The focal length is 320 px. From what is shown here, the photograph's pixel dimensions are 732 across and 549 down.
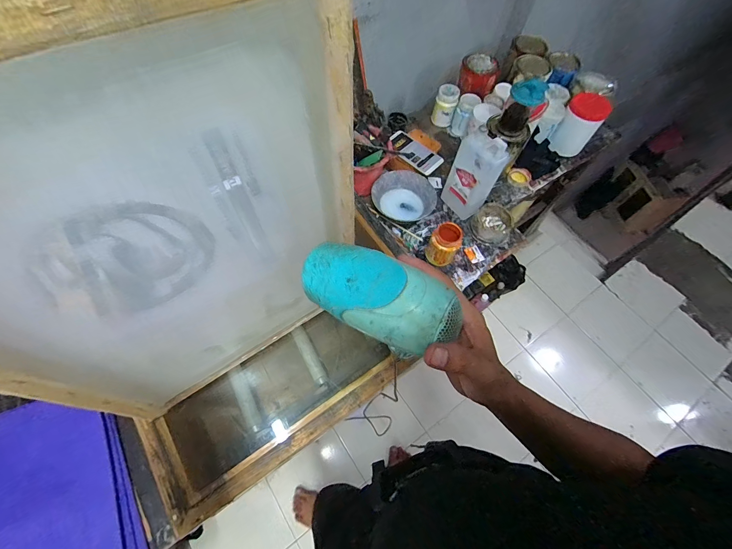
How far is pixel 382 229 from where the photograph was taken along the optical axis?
0.63 meters

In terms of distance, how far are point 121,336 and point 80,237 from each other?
0.401 ft

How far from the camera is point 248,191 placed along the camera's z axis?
0.863 feet

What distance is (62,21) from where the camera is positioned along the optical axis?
0.455ft

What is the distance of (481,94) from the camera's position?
0.95 metres

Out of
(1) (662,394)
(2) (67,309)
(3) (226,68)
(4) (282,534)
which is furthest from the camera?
(1) (662,394)

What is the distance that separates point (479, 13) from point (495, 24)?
0.07m

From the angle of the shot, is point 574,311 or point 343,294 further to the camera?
point 574,311

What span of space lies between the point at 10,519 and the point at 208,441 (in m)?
0.29

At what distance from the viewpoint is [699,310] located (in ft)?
5.13

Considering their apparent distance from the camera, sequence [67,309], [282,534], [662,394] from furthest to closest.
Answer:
[662,394] → [282,534] → [67,309]

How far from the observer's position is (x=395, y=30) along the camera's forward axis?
0.93 metres

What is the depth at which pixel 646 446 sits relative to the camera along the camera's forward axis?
133.0 centimetres

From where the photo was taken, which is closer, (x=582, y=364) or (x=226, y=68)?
(x=226, y=68)

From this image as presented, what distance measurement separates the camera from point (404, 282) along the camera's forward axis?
10.11 inches

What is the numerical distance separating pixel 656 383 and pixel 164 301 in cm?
191.0

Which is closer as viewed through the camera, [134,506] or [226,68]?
[226,68]

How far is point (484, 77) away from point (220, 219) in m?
0.93

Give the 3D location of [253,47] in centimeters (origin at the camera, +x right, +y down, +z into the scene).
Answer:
(-6.5, -13.1, 18.6)

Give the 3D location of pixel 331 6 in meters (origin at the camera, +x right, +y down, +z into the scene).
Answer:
(-0.022, -0.166, 0.200)

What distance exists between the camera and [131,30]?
0.15 metres

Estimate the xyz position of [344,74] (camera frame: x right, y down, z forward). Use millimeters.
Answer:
(-16, -149, 240)

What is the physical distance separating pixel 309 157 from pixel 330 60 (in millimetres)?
75
